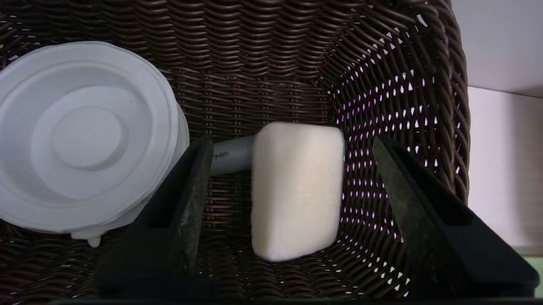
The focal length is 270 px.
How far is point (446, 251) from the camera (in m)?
0.070
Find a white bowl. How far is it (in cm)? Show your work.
Pixel: (84, 136)
Edges: (94, 42), (94, 231)
Size in pixels = 231 - 42 = 189 px
True size ≈ 10.9 cm
Distance from the camera = focal length · true size / size in pixels = 270 · 10.9 / 189 = 15.6 cm
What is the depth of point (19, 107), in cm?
15.5
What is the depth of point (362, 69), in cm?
19.7
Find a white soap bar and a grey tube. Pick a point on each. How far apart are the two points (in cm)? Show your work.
White soap bar: pixel (297, 190), depth ≈ 17.0 cm
Grey tube: pixel (231, 154), depth ≈ 19.7 cm
Difference across the image ≈ 4.9 cm
Depth difference = 19.7 - 17.0 = 2.7 cm
Distance = √(difference across the image² + depth difference²) = √(4.9² + 2.7²) = 5.6 cm
